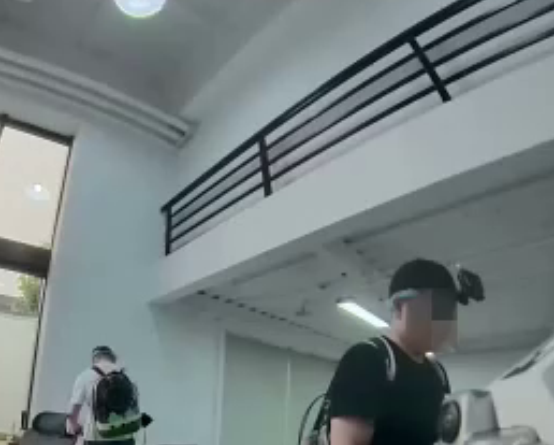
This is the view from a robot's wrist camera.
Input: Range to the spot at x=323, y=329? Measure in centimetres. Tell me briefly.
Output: The camera sees the spot at x=323, y=329 at a depth of 584.8 centimetres.
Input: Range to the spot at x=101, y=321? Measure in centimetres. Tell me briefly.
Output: The camera sees the spot at x=101, y=321 at a depth of 289.0 centimetres.
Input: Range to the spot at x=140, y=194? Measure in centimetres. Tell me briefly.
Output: The camera sees the spot at x=140, y=194 at a depth of 398.1 centimetres.
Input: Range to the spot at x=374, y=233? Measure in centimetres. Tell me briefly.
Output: The camera sees the spot at x=374, y=233 at a depth of 300.8 centimetres.
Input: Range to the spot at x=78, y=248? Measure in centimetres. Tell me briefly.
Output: The camera sees the spot at x=78, y=248 at a depth of 304.9 centimetres.
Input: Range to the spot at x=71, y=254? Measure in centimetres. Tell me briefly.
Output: The camera sees the spot at x=71, y=254 at a depth of 296.1 centimetres.
